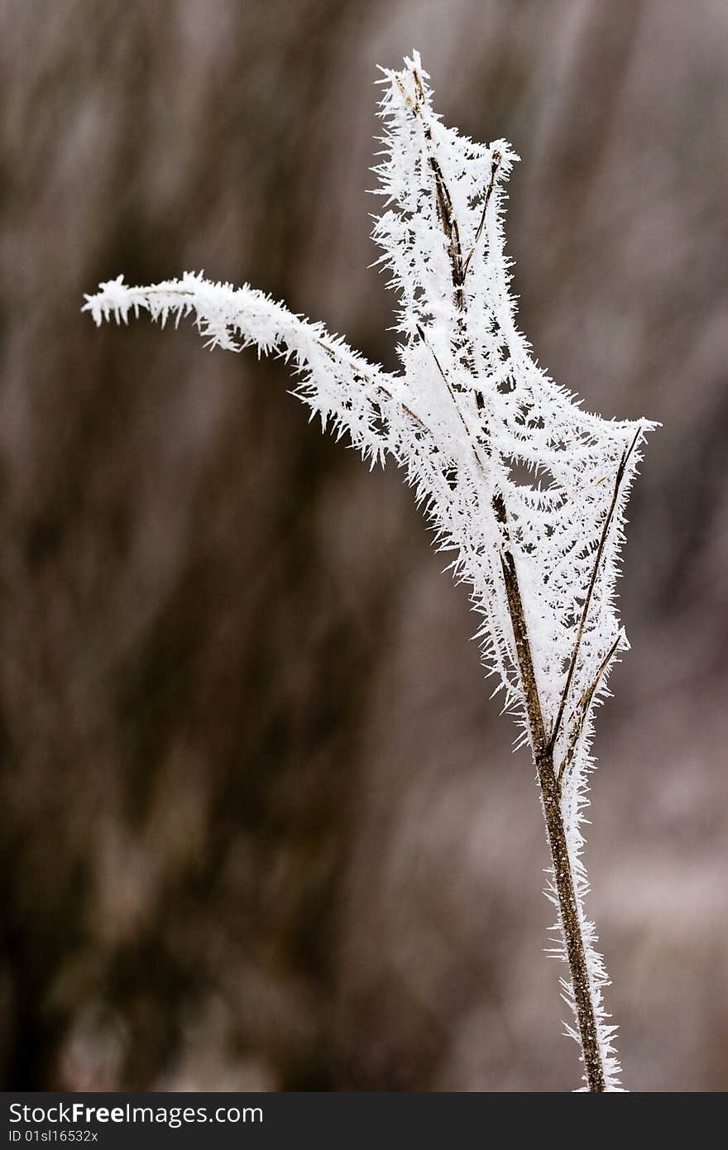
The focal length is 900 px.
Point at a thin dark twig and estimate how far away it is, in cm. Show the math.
Pixel: (592, 587)
Edge pixels: (551, 746), (639, 427)
Apparent size = √((639 − 551)² + (746 − 427)²) = 331 px
Real size ≈ 3.8 cm
Distance from the camera = focal length × real size ÷ apparent size = 900 × 3.8 ÷ 331 = 10.3 cm
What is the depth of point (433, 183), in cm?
9.8
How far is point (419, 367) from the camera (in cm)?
9.8
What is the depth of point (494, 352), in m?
0.10
